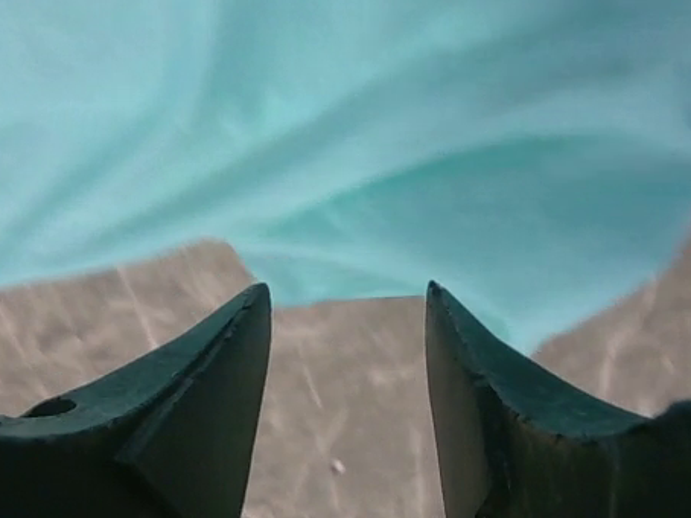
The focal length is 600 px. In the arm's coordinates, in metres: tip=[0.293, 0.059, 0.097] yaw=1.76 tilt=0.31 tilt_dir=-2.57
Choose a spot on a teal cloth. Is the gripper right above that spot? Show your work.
Teal cloth: pixel (387, 76)
Where the gripper would land: (382, 144)
Error right in the picture: about 0.002 m
Error up in the picture: about 0.026 m
Picture right, in the arm's axes = (cos(yaw), sin(yaw)) = (cos(1.76), sin(1.76)) = (-0.188, 0.982)
Picture up, in the arm's axes = (-sin(yaw), cos(yaw)) = (-0.982, -0.188)
Move = error right * picture right + error up * picture up = 0.002 * (-0.188, 0.982) + 0.026 * (-0.982, -0.188) = (-0.026, -0.003) m
New position = tip + move = (0.293, 0.059) + (-0.026, -0.003) = (0.267, 0.056) m
Length of the move = sqrt((-0.026)^2 + (-0.003)^2) = 0.026 m
Lined up (within 0.02 m)? 0.026 >= 0.02, so no
